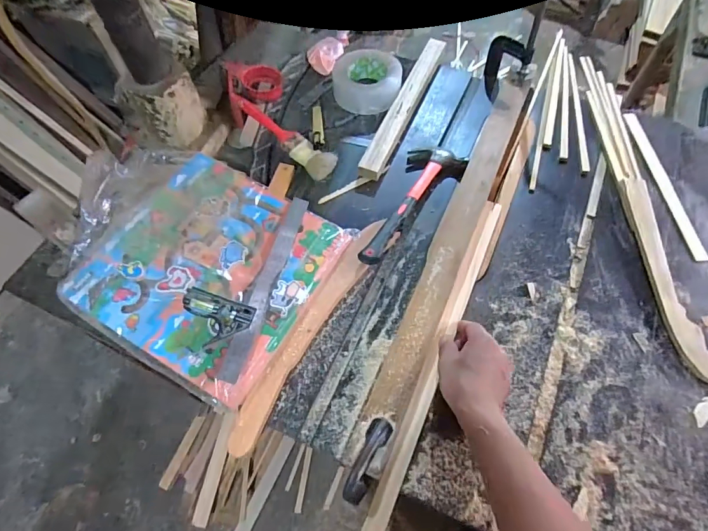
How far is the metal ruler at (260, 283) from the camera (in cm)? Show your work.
Edges: (299, 198), (227, 382)
Real size parallel to the image plane: about 28.1 cm
Size in pixels = sqrt((299 - 227)^2 + (382 - 198)^2) = 198 px
Focal length: about 430 px
Distance from the camera = focal length * real size / size in pixels = 430 * 28.1 / 198 = 61.0 cm
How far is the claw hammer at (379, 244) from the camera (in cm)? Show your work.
Edges: (461, 158), (360, 262)
Real size parallel to the image plane: about 23.1 cm
Size in pixels = sqrt((461 - 360)^2 + (262 - 158)^2) = 145 px
Distance from the camera = focal length * real size / size in pixels = 430 * 23.1 / 145 = 68.5 cm
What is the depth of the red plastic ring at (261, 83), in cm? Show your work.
Edges: (240, 83), (282, 83)
Real size parallel to the image plane: about 8.0 cm
Size in pixels = 282 - 240 = 42 px
Distance from the camera = focal length * real size / size in pixels = 430 * 8.0 / 42 = 81.9 cm
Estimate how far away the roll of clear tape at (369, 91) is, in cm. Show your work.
Edges: (332, 81), (402, 81)
Real size parallel to the image plane: about 13.4 cm
Size in pixels = 402 - 332 = 70 px
Distance from the camera = focal length * real size / size in pixels = 430 * 13.4 / 70 = 82.3 cm
